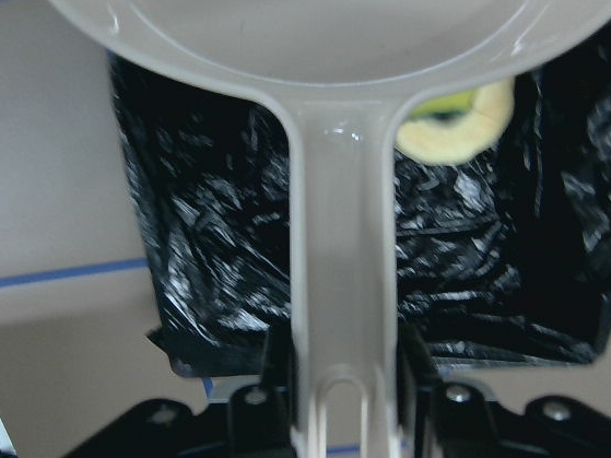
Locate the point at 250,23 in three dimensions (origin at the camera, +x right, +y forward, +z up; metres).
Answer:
(-0.022, 0.205, 0.082)

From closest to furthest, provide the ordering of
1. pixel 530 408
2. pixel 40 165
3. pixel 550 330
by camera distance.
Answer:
pixel 530 408 < pixel 550 330 < pixel 40 165

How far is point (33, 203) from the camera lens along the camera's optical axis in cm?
46.4

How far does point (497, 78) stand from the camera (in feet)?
0.546

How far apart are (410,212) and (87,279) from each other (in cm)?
30.6

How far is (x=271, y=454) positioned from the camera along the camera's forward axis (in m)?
0.082

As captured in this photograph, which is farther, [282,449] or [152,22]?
[152,22]

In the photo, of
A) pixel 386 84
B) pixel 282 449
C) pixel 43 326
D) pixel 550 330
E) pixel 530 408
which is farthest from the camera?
pixel 43 326

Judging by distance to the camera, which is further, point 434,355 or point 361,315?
point 434,355

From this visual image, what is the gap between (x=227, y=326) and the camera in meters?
0.391

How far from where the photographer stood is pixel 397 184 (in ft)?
1.359

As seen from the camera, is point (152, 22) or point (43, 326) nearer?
point (152, 22)

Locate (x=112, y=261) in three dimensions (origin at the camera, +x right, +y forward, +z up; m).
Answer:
(-0.181, 0.479, -0.031)

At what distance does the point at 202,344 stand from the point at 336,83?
0.253m

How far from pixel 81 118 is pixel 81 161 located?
0.037 meters

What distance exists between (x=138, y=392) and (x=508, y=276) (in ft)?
1.240

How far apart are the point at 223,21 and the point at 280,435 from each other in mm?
167

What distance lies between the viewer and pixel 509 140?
392 mm

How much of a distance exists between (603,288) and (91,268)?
428 millimetres

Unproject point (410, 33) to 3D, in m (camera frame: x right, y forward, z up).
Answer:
(0.043, 0.207, 0.079)

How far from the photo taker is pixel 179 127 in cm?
36.2

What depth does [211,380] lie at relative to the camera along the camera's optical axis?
1.689 feet

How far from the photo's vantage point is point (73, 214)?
46.6 cm
